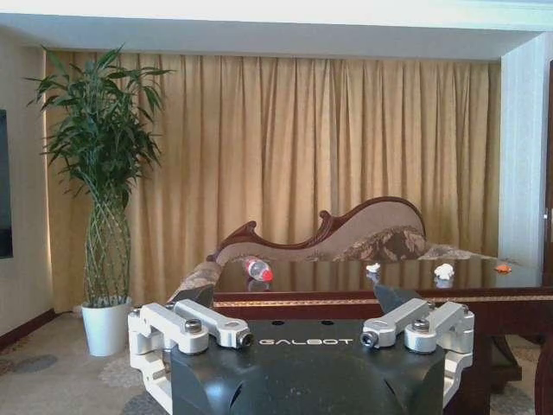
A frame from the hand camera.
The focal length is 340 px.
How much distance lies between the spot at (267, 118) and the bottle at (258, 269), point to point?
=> 2.25 m.
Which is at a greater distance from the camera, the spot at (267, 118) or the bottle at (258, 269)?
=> The spot at (267, 118).
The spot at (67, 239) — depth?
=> 3.03 m.
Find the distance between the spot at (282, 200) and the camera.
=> 3.14 m.
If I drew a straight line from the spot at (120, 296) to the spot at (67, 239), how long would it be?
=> 0.97 m.
